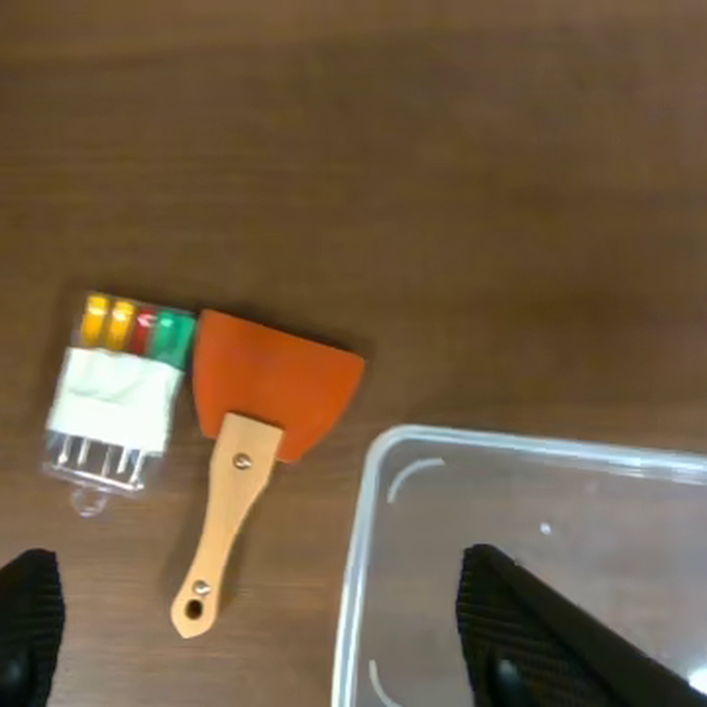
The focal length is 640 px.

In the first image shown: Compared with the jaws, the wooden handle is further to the left in the image.
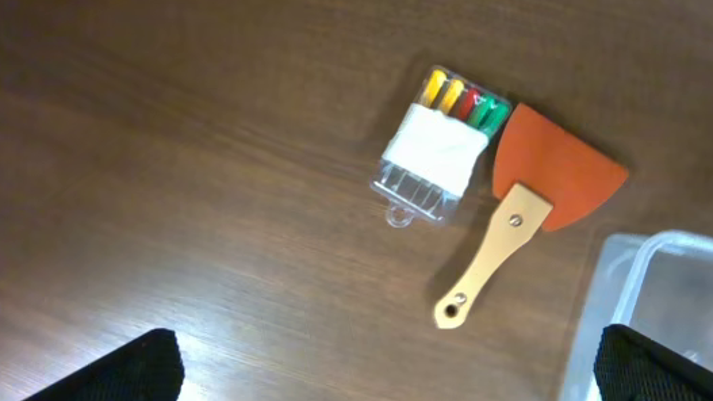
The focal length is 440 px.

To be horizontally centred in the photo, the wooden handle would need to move left.
